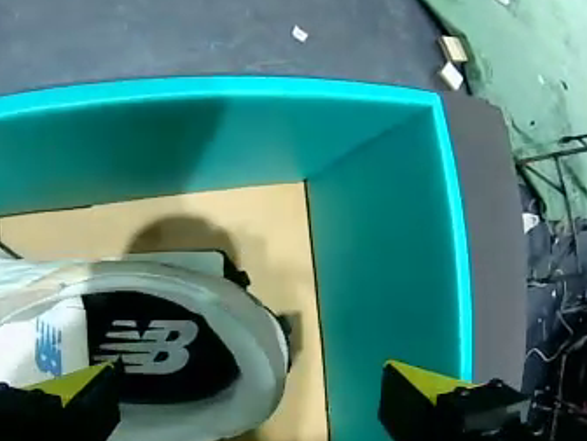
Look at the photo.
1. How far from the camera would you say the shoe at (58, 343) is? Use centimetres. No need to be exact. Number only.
13
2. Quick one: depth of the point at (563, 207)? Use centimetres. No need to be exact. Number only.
171
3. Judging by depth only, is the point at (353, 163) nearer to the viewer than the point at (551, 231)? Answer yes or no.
yes
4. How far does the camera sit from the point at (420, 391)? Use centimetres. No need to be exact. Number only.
9
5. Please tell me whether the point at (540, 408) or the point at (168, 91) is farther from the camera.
point at (540, 408)
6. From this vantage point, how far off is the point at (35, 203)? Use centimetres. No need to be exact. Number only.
17
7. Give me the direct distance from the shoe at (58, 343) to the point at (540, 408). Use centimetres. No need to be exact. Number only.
235
